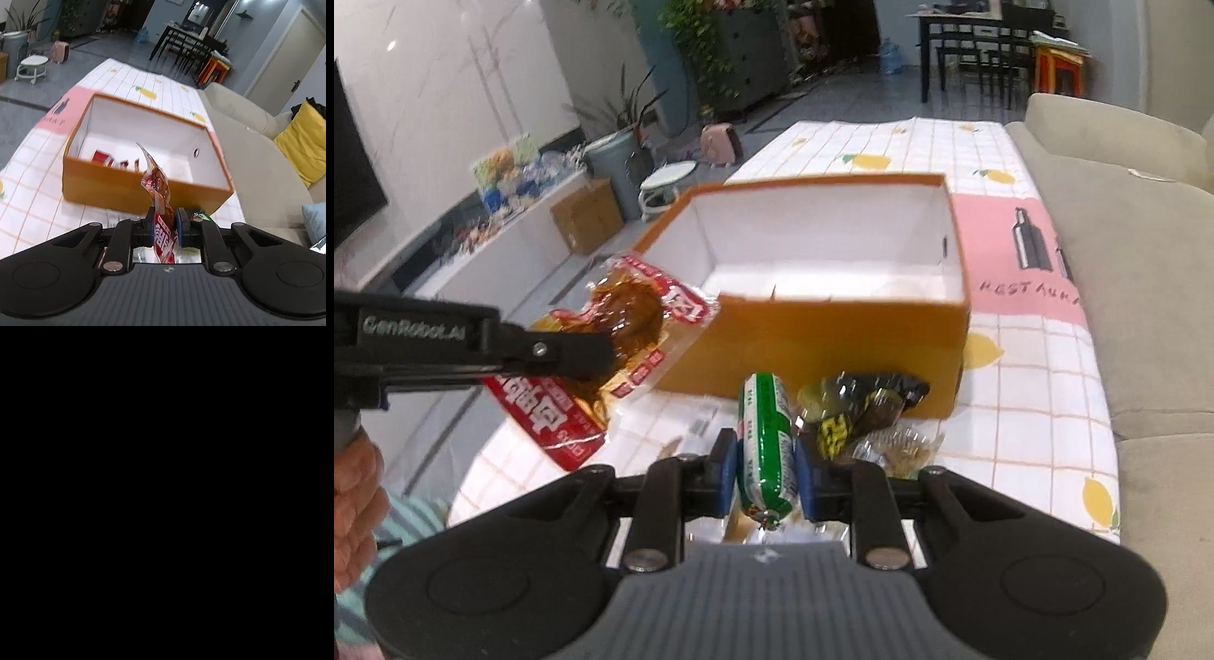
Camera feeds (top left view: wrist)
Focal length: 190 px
Q1. what depth is the red snack pouch at (159, 186) at
A1. About 0.156 m

Q2. what is distance of the spot at pixel (289, 288) to the camera
A2. About 0.039 m

Q3. The spot at pixel (77, 173) — depth?
A3. About 0.253 m

Q4. Estimate the distance that separates the spot at pixel (289, 288) and the red snack pouch at (159, 186).
A4. About 0.126 m

Q5. The spot at pixel (307, 210): more than 0.3 m from the lens or not?
A5. Yep

Q6. What distance is the spot at pixel (316, 84) from the camera at?
A6. About 1.158 m

